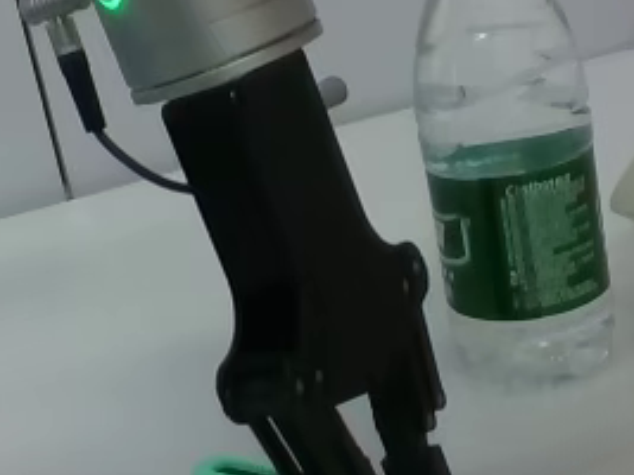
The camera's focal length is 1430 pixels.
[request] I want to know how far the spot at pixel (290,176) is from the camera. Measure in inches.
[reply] 14.7 in
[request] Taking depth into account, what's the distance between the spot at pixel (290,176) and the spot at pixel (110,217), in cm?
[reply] 46.0 cm
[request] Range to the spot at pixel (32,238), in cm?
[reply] 80.6 cm
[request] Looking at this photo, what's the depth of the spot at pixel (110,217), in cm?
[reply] 81.9 cm
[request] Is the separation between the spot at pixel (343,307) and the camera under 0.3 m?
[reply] no
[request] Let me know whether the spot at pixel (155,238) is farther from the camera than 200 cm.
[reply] no
